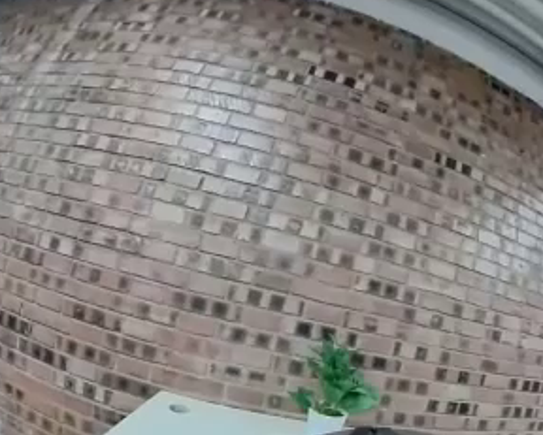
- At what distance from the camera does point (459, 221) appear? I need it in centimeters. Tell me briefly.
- Point (459, 221) appears at a camera distance of 88.4cm.
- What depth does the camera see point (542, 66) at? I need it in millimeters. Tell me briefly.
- Along the camera's viewing axis, point (542, 66) is 1123mm out.
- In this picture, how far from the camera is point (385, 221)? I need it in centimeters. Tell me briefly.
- The z-distance from the camera to point (385, 221) is 89.4cm.
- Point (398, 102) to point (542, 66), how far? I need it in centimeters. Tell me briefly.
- Going straight from point (398, 102) to point (542, 66) covers 107.6cm.
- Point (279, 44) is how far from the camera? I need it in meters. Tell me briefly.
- From where the picture was taken, point (279, 44) is about 1.114m away.
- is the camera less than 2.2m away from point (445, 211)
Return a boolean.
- True
